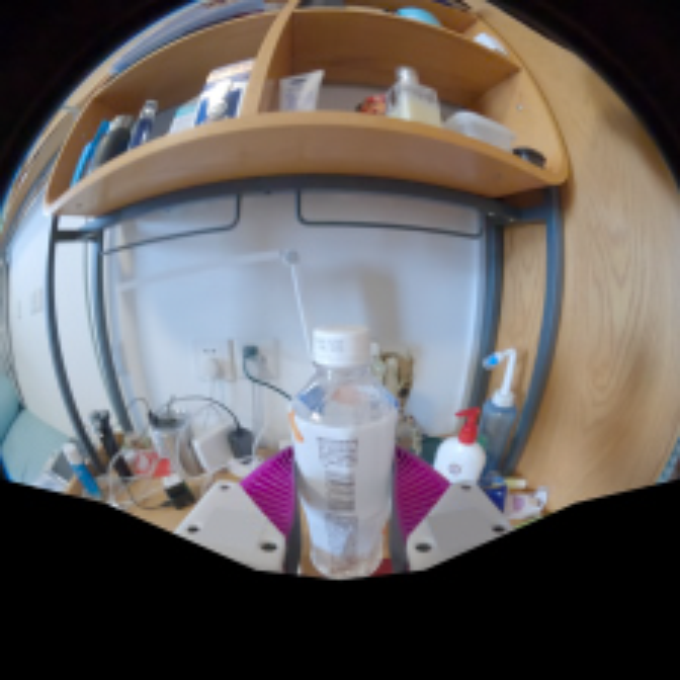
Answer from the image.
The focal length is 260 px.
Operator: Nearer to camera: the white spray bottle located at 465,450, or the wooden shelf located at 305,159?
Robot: wooden shelf
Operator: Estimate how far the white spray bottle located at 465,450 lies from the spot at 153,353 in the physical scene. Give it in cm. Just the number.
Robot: 60.6
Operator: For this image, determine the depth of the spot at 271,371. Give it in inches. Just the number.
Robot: 19.5
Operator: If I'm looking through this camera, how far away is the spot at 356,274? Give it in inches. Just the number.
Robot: 18.7
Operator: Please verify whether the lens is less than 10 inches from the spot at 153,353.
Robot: no
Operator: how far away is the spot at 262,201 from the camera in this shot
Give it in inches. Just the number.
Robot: 16.6
